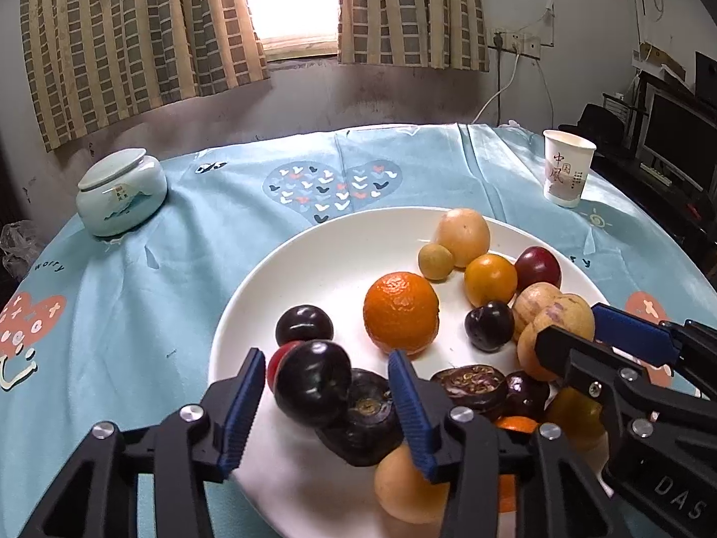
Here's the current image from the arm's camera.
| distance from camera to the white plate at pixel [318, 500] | 11 centimeters. |
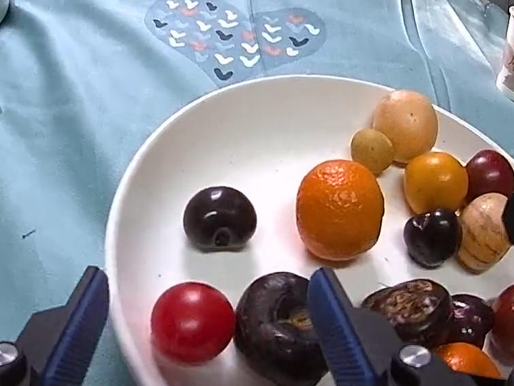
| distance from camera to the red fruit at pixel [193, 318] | 13 centimeters. |
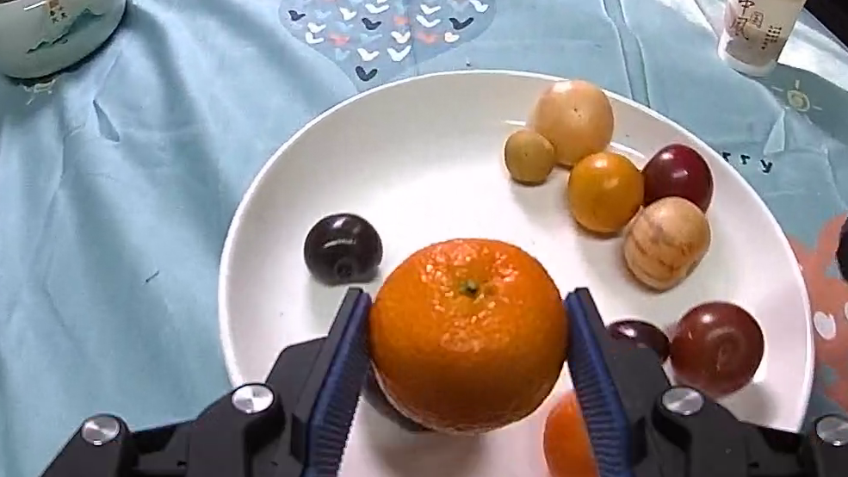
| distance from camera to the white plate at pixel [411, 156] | 27 centimeters. |
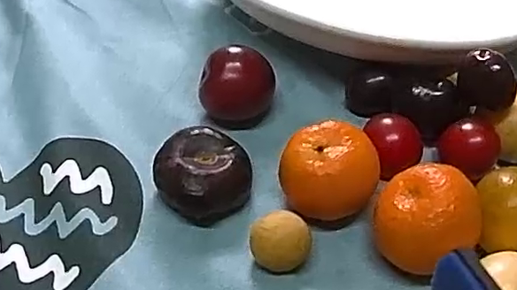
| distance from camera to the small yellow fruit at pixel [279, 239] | 21 centimeters. |
